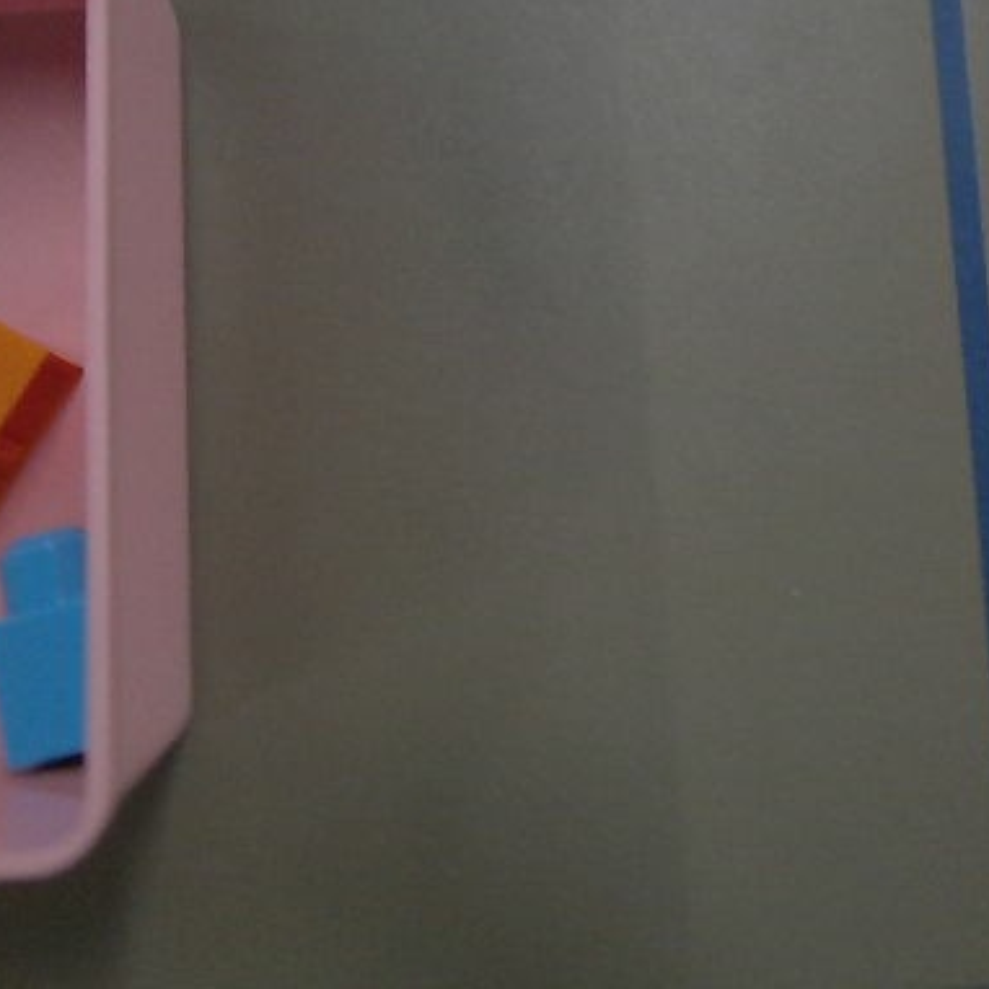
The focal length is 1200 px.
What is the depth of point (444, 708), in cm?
33.9
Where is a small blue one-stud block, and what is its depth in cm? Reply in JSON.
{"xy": [37, 645], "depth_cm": 30.7}
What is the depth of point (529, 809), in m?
0.335
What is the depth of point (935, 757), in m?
0.341
